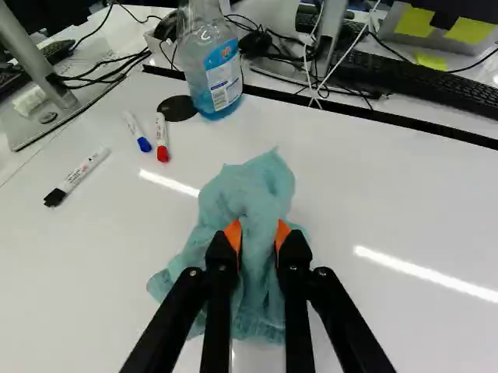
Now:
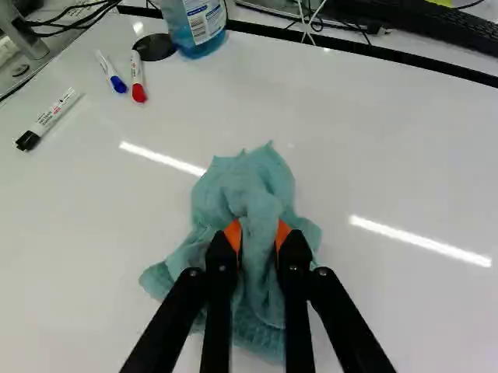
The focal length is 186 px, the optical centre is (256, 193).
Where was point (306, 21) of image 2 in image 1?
[314, 87]
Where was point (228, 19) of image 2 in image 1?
[244, 84]
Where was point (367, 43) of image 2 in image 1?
[370, 108]
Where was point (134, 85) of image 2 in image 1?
[158, 147]
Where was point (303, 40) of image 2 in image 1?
[310, 104]
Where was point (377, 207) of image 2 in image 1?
[389, 277]
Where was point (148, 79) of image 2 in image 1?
[171, 139]
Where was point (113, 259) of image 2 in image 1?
[132, 327]
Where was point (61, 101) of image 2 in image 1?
[89, 159]
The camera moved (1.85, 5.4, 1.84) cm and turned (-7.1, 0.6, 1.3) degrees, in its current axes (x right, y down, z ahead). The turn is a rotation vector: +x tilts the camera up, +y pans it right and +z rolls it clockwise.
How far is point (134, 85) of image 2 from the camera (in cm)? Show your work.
Match in image 1: (158, 147)
Lens distortion: small
Corrected for the turn = (158, 147) rotated by (7.1, -0.6, -1.3) degrees = (150, 124)
Disparity in y = 124 − 85 = 39 px
Pixels from centre = 124 − 193 = -69 px
Depth = (focal length × move down − pixels from centre × move ahead) / disparity = (186 × 5.4 − (-69) × 1.84) / 39 = (1004.4 − (-126.96)) / 39 = 1131.36 / 39 = 29.0 cm
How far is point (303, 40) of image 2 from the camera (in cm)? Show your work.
Match in image 1: (310, 104)
Lens distortion: small
Corrected for the turn = (310, 104) rotated by (7.1, -0.6, -1.3) degrees = (309, 73)
Disparity in y = 73 − 40 = 33 px
Pixels from centre = 73 − 193 = -120 px
Depth = (focal length × move down − pixels from centre × move ahead) / disparity = (186 × 5.4 − (-120) × 1.84) / 33 = (1004.4 − (-220.8)) / 33 = 1225.2 / 33 = 37.1 cm
